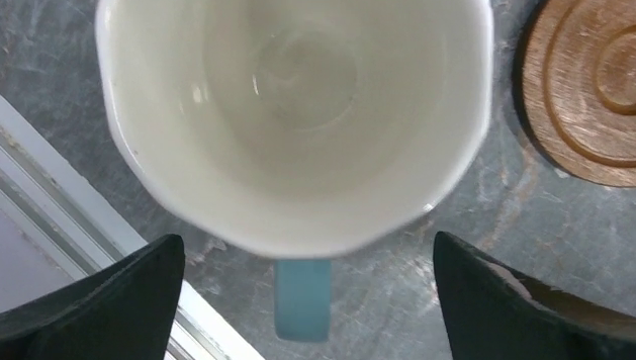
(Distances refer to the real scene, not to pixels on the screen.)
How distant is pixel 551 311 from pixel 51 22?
230 millimetres

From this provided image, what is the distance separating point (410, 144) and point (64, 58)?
0.599 feet

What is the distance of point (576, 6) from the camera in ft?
0.632

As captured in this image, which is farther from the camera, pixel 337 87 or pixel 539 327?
pixel 337 87

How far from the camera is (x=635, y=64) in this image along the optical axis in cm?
20.1

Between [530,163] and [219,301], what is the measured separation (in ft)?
0.571

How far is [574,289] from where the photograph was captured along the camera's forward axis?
0.757ft

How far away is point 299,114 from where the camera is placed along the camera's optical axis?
203 mm

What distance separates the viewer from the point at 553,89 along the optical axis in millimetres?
201

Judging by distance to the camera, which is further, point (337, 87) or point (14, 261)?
point (14, 261)

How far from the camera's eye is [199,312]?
23.3cm

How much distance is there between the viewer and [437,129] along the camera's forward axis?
97 mm

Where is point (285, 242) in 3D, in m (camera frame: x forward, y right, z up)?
(0.098, -0.007, -0.014)

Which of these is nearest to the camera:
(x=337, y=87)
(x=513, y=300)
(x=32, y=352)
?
(x=32, y=352)

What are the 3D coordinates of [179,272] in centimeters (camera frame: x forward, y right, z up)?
(14.5, -4.7, -3.1)

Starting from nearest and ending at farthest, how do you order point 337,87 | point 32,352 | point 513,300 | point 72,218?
point 32,352 → point 513,300 → point 337,87 → point 72,218

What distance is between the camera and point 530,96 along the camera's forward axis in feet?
0.661

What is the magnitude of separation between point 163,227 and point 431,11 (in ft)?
0.573

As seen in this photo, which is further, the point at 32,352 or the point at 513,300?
the point at 513,300

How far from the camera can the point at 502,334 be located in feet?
0.315

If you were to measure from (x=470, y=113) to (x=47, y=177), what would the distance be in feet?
0.704

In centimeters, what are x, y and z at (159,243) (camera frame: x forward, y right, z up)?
(13.1, -4.8, -1.9)

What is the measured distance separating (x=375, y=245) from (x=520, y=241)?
74 mm
